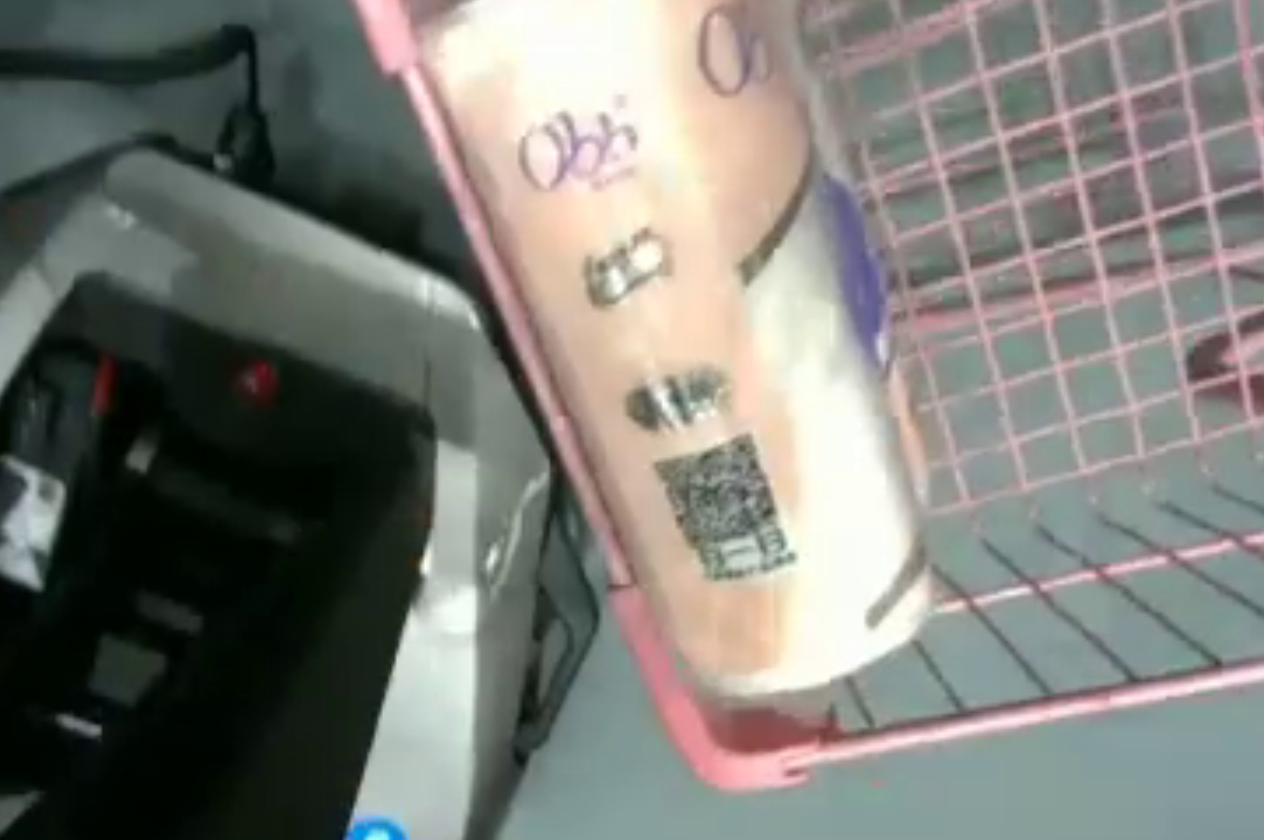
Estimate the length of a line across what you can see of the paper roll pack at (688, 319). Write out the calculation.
True size: about 8.3 cm
Opposite edges: (550, 364), (847, 269)
Size in the image = sqrt((847 - 550)^2 + (364 - 269)^2) = 312 px
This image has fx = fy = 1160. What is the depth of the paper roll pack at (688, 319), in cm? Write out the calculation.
Distance = focal length * true size / size in the image = 1160 * 8.3 / 312 = 30.9 cm
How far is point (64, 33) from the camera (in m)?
0.923
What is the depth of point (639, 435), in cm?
30.0
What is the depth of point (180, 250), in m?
0.770
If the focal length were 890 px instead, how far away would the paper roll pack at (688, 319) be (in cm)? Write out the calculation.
Distance = focal length * true size / size in the image = 890 * 8.3 / 312 = 23.7 cm
